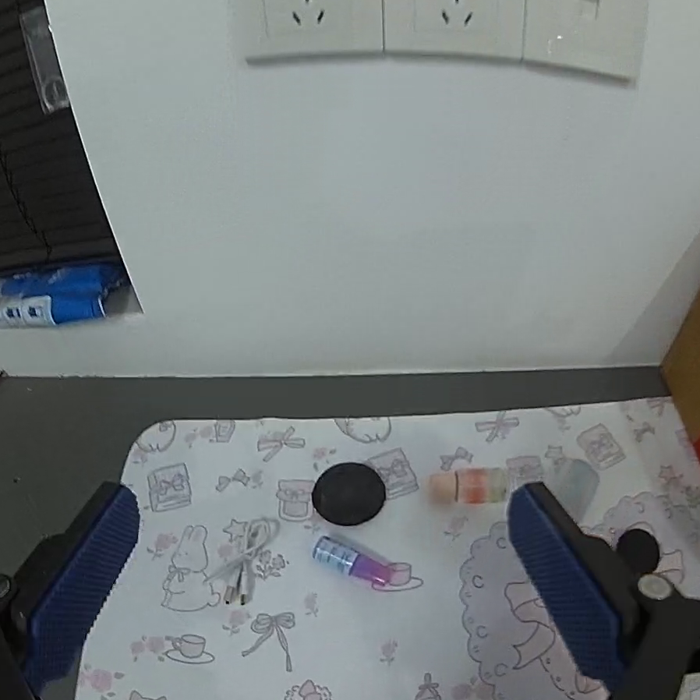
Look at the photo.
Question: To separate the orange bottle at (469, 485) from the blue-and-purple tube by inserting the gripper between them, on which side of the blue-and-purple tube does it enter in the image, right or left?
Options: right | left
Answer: right

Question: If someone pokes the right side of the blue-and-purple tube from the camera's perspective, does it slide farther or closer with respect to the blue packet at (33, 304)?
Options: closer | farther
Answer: closer

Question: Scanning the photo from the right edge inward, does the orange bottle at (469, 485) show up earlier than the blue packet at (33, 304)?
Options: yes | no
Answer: yes

